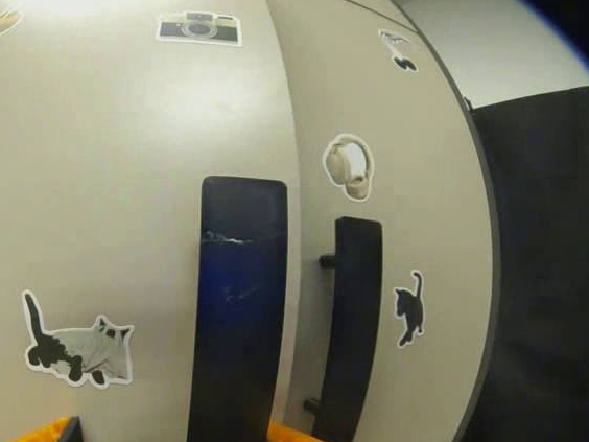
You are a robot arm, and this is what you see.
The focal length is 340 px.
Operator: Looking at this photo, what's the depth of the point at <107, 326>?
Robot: 113mm.
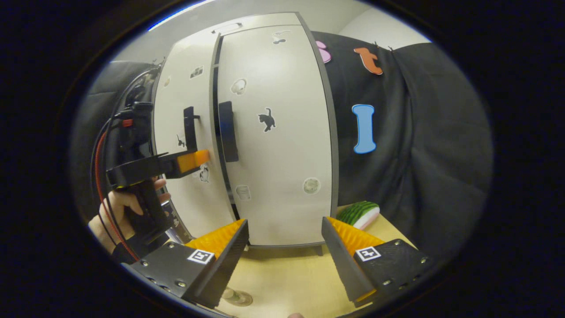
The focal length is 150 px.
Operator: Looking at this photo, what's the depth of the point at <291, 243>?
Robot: 396mm.
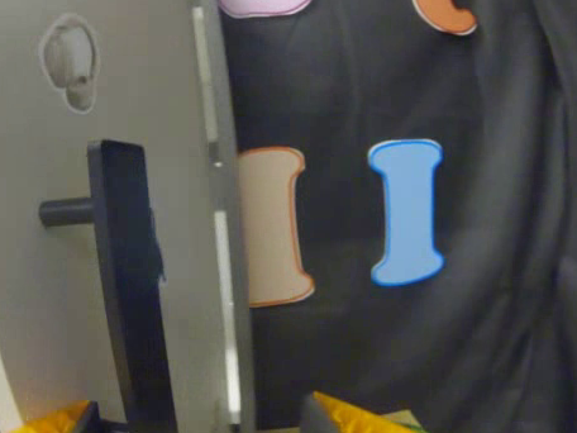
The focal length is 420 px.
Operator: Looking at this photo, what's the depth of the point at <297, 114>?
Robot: 691mm.
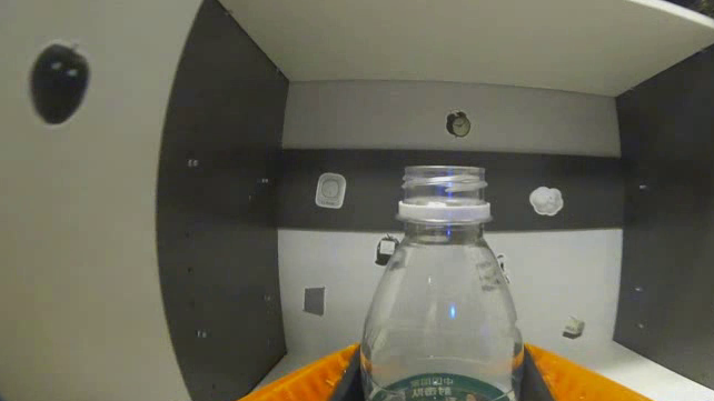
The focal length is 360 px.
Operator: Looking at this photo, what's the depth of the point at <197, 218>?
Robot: 271mm.
